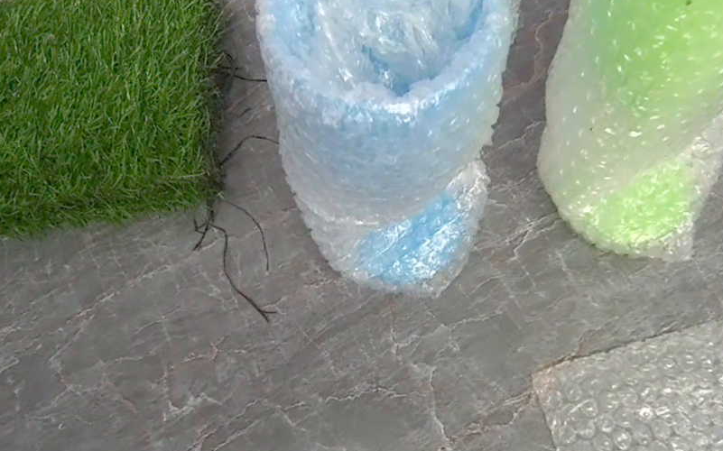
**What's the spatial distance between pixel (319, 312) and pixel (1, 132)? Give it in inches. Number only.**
9.5

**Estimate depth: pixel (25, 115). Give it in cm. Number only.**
42.9

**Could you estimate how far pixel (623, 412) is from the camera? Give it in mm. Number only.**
300

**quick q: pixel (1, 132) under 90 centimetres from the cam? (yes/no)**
yes

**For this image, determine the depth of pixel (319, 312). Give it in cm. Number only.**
36.5

